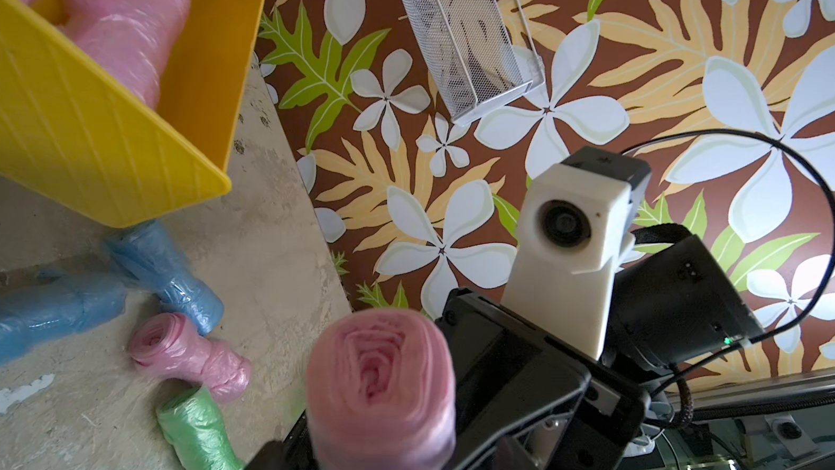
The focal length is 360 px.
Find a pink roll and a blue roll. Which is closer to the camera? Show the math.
Pink roll: pixel (167, 348), depth ≈ 27.5 cm
Blue roll: pixel (72, 300), depth ≈ 22.6 cm
Depths: 22.6 < 27.5
Closer: blue roll
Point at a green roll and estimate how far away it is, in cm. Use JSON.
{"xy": [188, 416], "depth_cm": 28.3}
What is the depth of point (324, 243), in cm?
63.3
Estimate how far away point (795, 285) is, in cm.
55.3
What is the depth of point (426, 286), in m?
0.699
